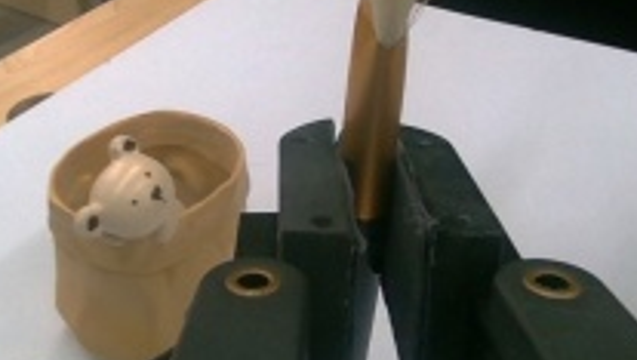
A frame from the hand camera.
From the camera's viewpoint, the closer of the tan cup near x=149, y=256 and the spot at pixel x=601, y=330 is the spot at pixel x=601, y=330.
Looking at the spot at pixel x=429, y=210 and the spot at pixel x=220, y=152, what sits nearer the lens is the spot at pixel x=429, y=210.
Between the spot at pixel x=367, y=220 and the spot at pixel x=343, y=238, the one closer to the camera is the spot at pixel x=343, y=238.
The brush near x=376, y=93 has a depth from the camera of 9.4 centimetres.
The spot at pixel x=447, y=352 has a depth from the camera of 8.3 centimetres.
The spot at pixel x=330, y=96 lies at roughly 43.9 centimetres from the camera.
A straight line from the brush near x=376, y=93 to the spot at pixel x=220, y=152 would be 19.1 centimetres long.
